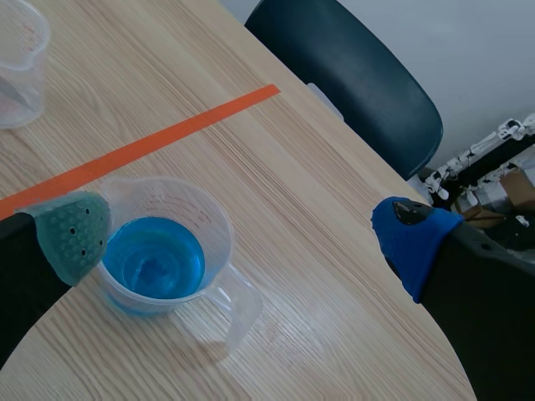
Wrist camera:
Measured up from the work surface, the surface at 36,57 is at 0.085 meters.
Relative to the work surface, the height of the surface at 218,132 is 0.000 meters.
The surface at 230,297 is 0.074 meters above the work surface.
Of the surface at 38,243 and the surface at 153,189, the surface at 38,243 is higher.
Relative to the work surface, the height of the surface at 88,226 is 0.192 meters.
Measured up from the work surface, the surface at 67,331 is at 0.000 meters.
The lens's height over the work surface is 0.292 meters.
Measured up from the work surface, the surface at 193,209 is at 0.065 meters.
